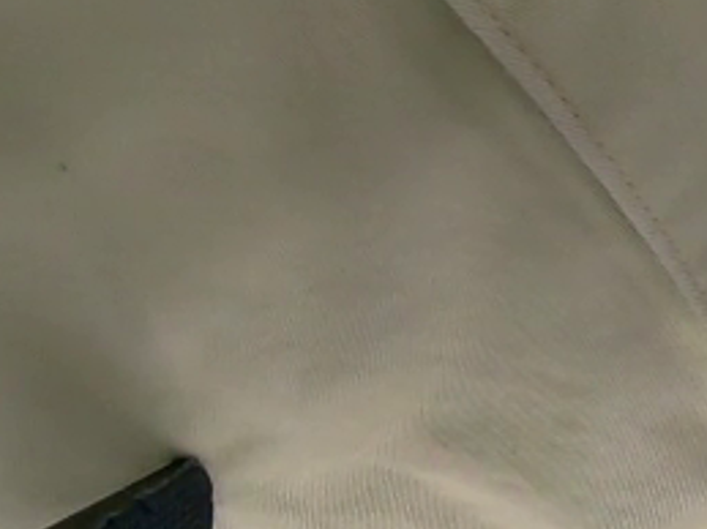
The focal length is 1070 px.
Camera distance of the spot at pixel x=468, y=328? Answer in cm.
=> Depth: 14.9cm.
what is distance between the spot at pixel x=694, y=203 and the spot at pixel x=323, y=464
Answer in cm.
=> 6.5cm
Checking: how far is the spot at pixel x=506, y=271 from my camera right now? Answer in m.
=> The camera is 0.145m from the spot at pixel x=506, y=271.
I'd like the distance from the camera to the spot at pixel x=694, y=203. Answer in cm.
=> 14.2cm, roughly.
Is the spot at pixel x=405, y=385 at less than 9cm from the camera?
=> No
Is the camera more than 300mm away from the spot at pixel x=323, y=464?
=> No
